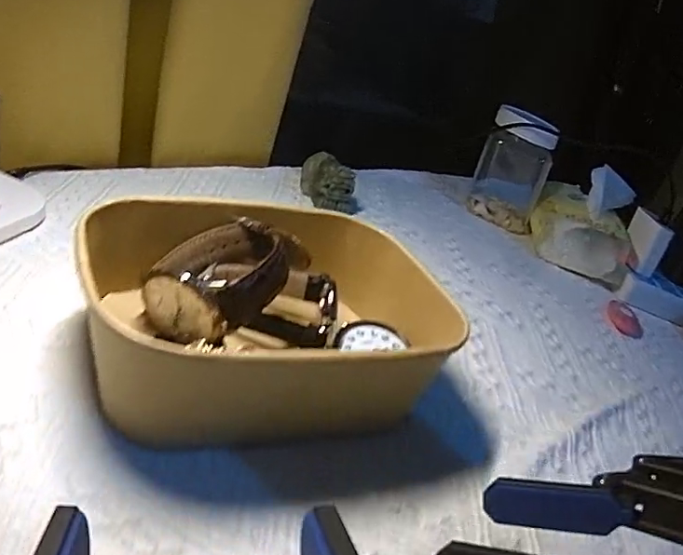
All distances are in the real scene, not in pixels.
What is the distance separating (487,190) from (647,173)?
679 mm

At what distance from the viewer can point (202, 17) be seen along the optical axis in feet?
1.28

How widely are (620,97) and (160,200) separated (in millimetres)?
1073

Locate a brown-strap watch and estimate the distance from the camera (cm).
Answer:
(226, 277), 24.1 cm

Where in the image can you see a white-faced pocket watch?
[371,340]

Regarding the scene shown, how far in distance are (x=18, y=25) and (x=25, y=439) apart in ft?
0.93

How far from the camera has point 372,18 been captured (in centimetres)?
82.0

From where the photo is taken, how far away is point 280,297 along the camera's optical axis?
26.8cm

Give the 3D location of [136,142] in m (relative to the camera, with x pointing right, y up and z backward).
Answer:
(-0.162, 0.115, -0.443)

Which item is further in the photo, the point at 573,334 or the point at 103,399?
the point at 573,334

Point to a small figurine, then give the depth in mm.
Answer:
[329,180], 447 mm

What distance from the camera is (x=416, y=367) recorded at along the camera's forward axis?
0.23 m

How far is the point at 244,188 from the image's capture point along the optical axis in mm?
453

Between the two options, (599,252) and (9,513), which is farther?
(599,252)

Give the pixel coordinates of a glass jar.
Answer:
(510, 175)

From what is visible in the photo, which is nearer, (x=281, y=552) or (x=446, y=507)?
(x=281, y=552)

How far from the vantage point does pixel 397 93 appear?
2.946 feet

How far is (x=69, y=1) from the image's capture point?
329mm

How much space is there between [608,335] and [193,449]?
0.38 metres

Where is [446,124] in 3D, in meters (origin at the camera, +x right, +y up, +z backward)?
(0.184, 0.256, -0.927)

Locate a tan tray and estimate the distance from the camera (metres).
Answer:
(273,381), 0.197 metres

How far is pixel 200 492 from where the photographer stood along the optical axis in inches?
7.68
